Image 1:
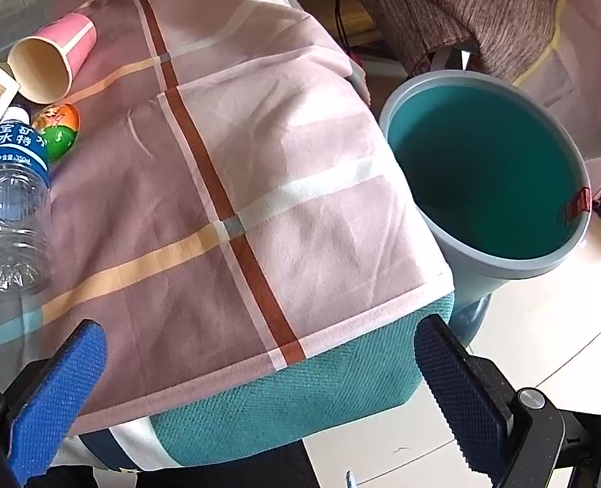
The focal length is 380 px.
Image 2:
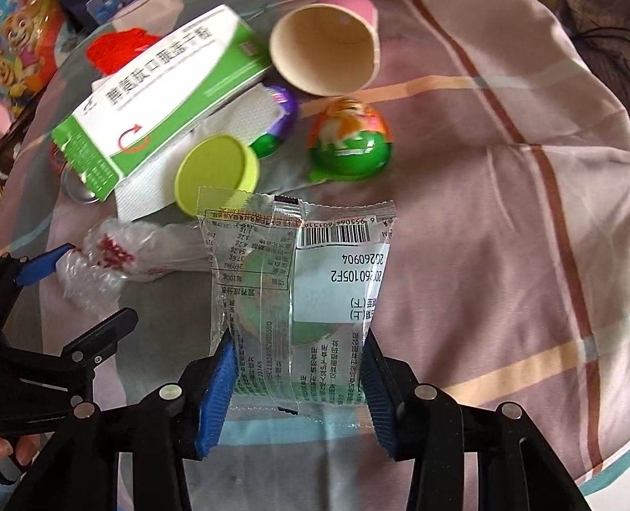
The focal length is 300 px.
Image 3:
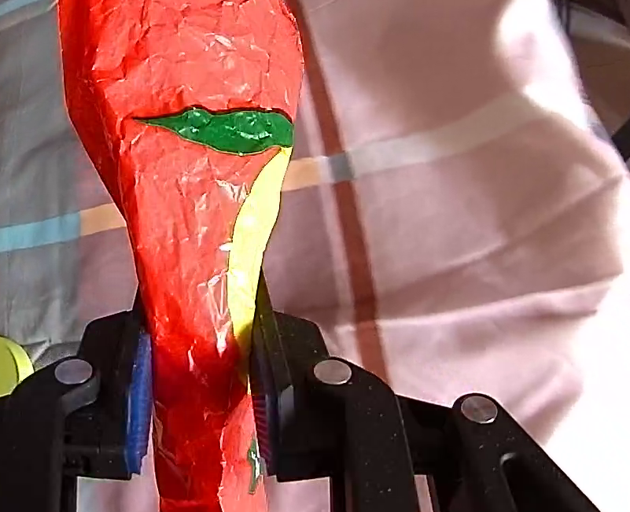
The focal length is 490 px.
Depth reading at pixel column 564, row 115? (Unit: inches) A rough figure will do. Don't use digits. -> seven inches
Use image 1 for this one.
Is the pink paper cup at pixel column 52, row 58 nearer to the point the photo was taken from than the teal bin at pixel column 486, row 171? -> yes
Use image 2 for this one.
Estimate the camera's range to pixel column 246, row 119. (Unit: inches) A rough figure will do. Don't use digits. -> seven inches
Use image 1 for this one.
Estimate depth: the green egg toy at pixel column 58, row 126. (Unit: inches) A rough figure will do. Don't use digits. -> ten inches
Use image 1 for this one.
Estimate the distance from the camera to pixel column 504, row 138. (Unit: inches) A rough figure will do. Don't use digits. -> sixteen inches
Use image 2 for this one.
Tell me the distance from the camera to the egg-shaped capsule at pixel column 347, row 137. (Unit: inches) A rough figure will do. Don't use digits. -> seven inches
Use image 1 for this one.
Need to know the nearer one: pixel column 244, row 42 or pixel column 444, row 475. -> pixel column 244, row 42
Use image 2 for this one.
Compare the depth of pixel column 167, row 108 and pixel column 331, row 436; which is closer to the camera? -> pixel column 331, row 436
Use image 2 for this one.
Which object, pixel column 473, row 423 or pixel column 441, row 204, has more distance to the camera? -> pixel column 441, row 204
